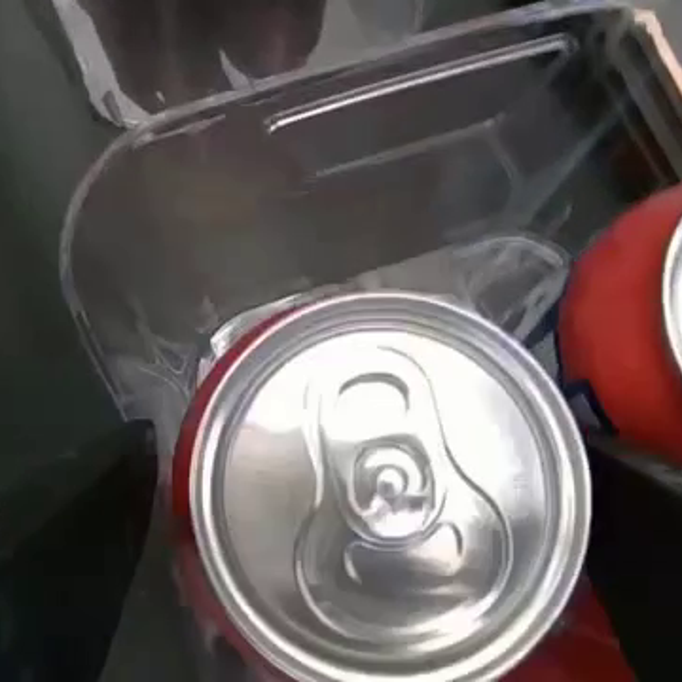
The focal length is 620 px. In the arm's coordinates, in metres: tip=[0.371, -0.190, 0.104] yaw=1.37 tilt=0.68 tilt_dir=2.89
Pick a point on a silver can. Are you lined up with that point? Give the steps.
Silver can: at (385, 451)
Where the gripper would land, going straight down: (355, 449)
Error right in the image ≈ 0.001 m
Error up in the image ≈ -0.004 m
Image right, in the arm's axes = (cos(yaw), sin(yaw)) = (cos(1.37), sin(1.37)) = (0.199, 0.980)
Image up, in the arm's axes = (-sin(yaw), cos(yaw)) = (-0.980, 0.199)
Move = error right · image right + error up · image up = 0.001 · (0.199, 0.980) + (-0.004) · (-0.980, 0.199) = (0.004, 0.000) m
Goal = tip + move = (0.371, -0.190) + (0.004, 0.000) = (0.375, -0.190) m
Distance to move = √(0.004² + 0.000²) = 0.004 m
Lined up (within 0.02 m)? 0.004 < 0.02, so yes
